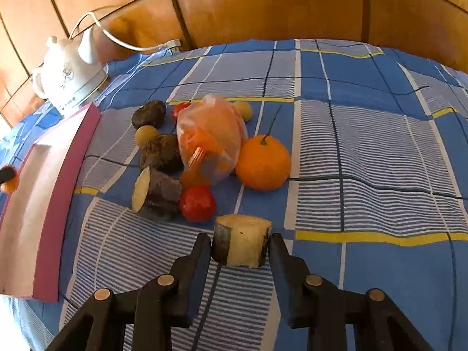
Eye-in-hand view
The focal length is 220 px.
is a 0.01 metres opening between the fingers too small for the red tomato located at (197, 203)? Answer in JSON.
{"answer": true}
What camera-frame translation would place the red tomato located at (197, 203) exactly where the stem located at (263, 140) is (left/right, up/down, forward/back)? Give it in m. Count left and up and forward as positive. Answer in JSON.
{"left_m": -0.045, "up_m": 0.044, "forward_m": 0.004}
